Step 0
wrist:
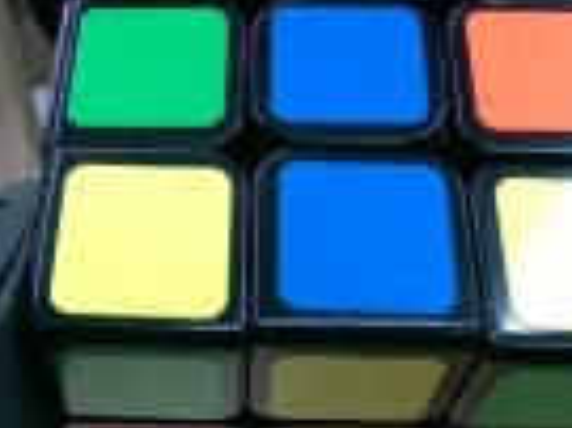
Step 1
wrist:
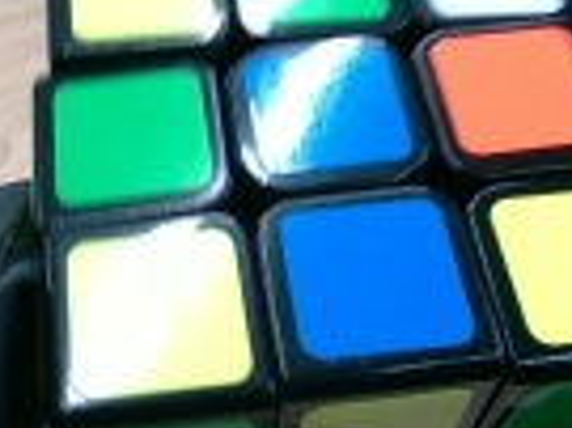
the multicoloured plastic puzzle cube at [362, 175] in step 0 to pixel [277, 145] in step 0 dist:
0.9 cm.
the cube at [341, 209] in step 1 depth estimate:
8.2 cm.
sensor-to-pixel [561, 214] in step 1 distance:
8.3 cm.
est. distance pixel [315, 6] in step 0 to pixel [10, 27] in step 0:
191.2 cm.
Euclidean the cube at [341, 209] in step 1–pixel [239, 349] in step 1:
1.6 cm.
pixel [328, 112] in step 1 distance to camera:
8.7 cm.
